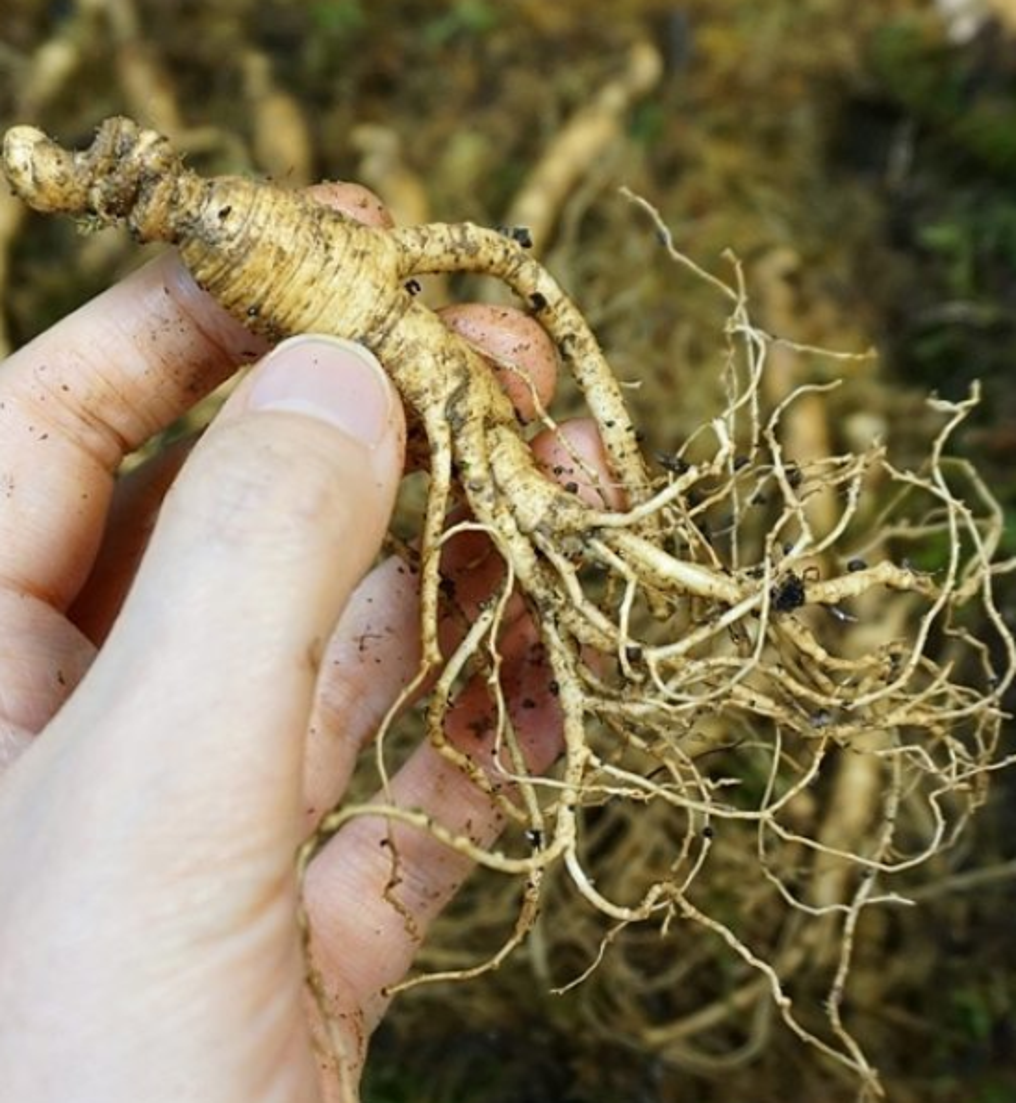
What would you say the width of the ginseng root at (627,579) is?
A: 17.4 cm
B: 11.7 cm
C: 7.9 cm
C: 7.9 cm
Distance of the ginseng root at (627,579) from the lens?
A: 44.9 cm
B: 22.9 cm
B: 22.9 cm
